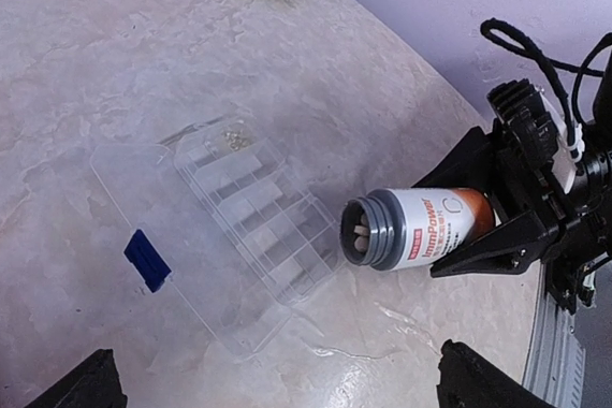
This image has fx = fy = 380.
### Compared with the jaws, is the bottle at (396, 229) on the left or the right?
Right for the bottle at (396, 229).

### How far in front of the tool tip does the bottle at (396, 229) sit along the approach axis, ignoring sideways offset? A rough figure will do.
11 cm forward.

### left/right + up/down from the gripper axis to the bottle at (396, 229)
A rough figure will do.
It's 7 cm right and 3 cm down.

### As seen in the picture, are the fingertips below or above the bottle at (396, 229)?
In the picture, the fingertips are below the bottle at (396, 229).

